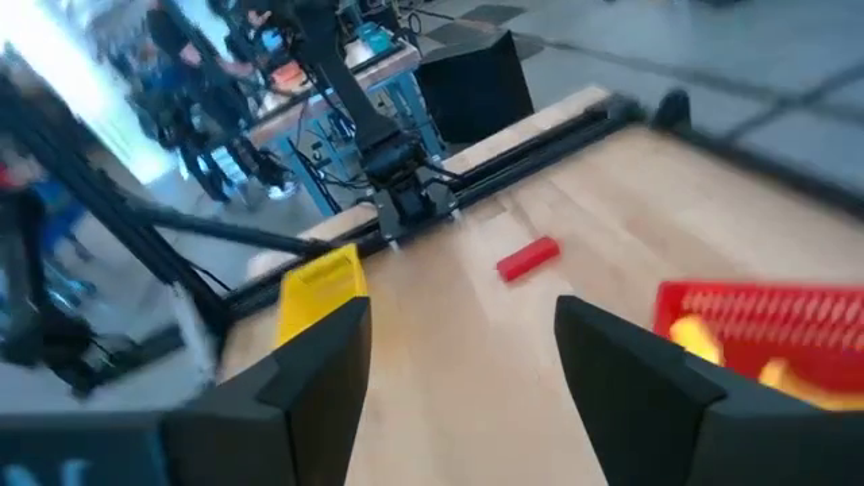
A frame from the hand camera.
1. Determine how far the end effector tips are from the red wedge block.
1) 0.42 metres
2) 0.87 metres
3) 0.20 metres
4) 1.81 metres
1)
